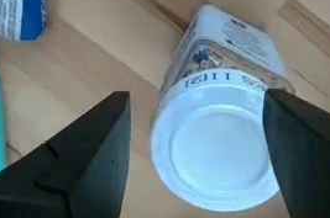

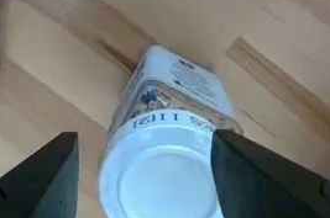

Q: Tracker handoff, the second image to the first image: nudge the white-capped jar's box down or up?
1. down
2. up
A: 2. up
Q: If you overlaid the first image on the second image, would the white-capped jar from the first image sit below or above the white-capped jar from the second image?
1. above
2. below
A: 1. above
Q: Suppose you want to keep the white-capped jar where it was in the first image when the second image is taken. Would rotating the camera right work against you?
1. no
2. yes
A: 2. yes
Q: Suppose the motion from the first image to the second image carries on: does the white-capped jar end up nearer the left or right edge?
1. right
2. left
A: 2. left
